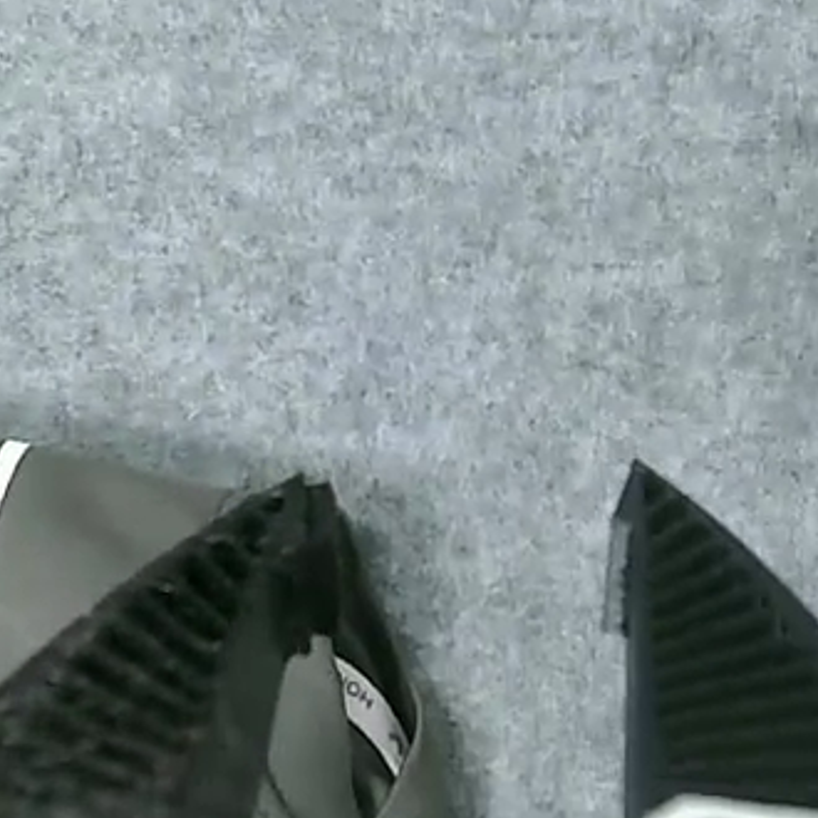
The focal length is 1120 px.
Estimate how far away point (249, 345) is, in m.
0.253
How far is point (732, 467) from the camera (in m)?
0.244
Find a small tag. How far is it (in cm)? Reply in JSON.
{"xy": [370, 712], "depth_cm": 22.9}
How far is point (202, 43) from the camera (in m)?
0.253
